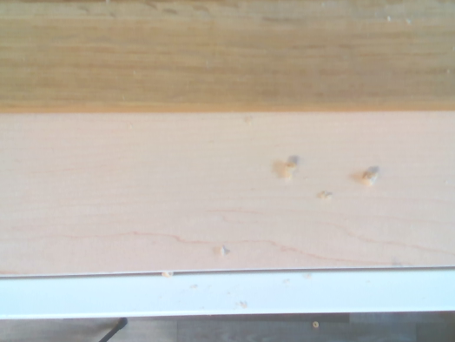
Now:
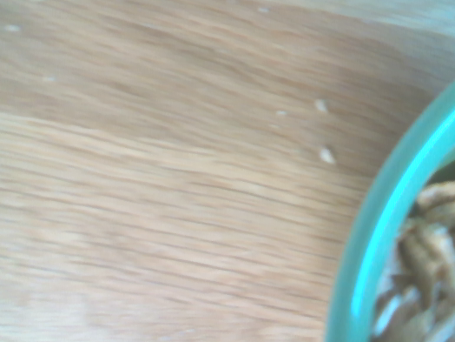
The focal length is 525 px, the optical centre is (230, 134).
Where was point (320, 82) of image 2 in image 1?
out of view
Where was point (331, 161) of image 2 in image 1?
out of view
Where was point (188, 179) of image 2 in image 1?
out of view
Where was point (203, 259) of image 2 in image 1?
out of view
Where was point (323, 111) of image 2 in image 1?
out of view
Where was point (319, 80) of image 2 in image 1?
out of view
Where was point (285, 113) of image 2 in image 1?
out of view
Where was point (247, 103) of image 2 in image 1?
out of view
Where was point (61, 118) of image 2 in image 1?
out of view
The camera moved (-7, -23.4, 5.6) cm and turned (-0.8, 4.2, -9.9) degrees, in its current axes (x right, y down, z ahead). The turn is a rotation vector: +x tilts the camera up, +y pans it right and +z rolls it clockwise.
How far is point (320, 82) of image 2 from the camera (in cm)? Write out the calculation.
In image 1: out of view, so can't triangulate
Estimated depth ≈ 16.6 cm
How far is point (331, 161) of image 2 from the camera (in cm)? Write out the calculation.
In image 1: out of view, so can't triangulate
Estimated depth ≈ 16.5 cm
